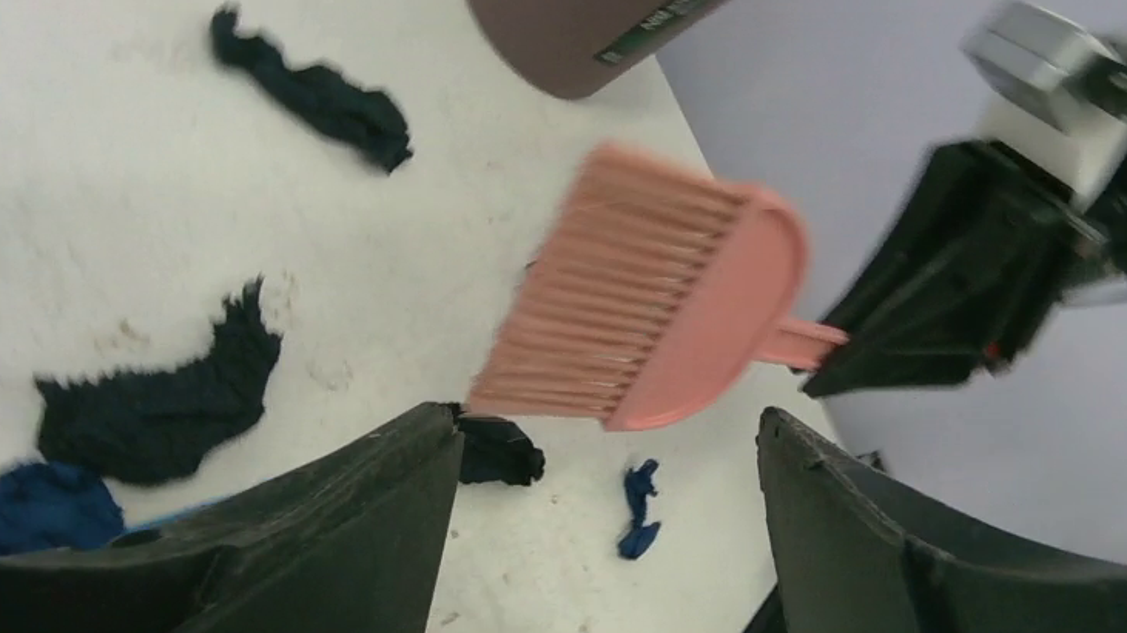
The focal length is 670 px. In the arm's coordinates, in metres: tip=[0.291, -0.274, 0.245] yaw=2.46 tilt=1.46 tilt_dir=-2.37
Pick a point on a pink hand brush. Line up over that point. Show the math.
Pink hand brush: pixel (665, 277)
Spot straight below the gripper: (224, 564)
Error right in the image ≈ 0.057 m
Error up in the image ≈ 0.082 m
Image right, in the arm's axes = (cos(yaw), sin(yaw)) = (cos(2.46), sin(2.46)) = (-0.777, 0.630)
Image up, in the arm's axes = (-sin(yaw), cos(yaw)) = (-0.630, -0.777)
Move = error right × image right + error up × image up = 0.057 × (-0.777, 0.630) + 0.082 × (-0.630, -0.777) = (-0.096, -0.028) m
Target = tip + move = (0.291, -0.274) + (-0.096, -0.028) = (0.195, -0.302) m
Distance to move = √((-0.096)² + (-0.028)²) = 0.100 m
Lined up already (within 0.02 m)? 0.100 ≥ 0.02, so no
